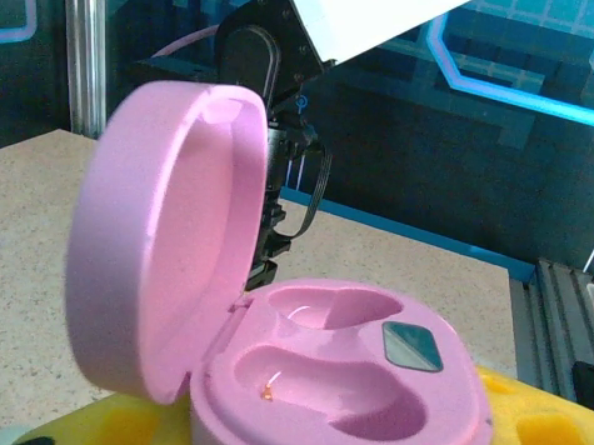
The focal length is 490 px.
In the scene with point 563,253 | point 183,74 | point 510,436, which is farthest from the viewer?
point 563,253

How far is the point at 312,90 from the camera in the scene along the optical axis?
67.4 centimetres

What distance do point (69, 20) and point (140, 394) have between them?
79.1cm

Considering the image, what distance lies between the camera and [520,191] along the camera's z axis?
630mm

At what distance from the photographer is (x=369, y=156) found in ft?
2.247

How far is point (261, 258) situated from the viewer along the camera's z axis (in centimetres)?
38.9

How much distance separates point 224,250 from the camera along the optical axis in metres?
0.097

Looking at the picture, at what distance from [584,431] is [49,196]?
638 millimetres

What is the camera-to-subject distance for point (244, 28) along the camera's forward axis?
29.1 centimetres

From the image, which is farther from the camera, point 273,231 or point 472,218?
point 472,218

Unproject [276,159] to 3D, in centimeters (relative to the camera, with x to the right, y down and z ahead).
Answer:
(-1.4, -4.5, 34.8)

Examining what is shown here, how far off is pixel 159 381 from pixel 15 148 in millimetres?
749

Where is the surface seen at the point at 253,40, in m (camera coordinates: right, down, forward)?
(-0.026, -0.108, 0.289)

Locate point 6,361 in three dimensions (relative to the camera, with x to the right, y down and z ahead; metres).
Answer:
(-0.219, 0.106, 0.385)

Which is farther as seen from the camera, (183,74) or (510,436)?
(183,74)

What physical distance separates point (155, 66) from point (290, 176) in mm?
410

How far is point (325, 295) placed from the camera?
0.096 metres

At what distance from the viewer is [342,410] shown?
68mm

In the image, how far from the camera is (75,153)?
0.716 meters

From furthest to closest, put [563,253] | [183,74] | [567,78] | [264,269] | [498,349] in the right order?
[563,253] > [567,78] > [498,349] > [264,269] > [183,74]

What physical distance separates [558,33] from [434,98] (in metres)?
0.161

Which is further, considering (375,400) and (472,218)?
(472,218)

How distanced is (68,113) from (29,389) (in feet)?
1.779
